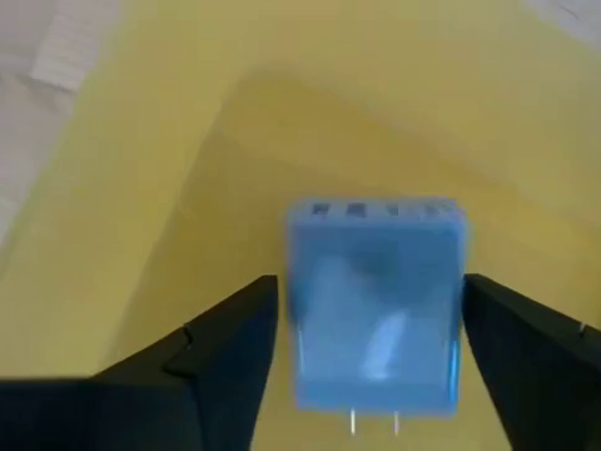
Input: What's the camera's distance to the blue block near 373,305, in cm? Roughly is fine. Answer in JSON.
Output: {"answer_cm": 9}
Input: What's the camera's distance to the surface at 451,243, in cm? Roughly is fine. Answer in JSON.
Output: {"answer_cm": 9}
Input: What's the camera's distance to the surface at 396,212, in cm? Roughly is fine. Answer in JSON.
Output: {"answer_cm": 9}
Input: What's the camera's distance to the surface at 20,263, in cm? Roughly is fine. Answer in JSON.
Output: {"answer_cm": 13}
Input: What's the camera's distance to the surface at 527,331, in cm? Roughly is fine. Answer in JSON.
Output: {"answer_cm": 7}
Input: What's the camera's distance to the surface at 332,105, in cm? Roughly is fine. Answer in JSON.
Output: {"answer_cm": 14}
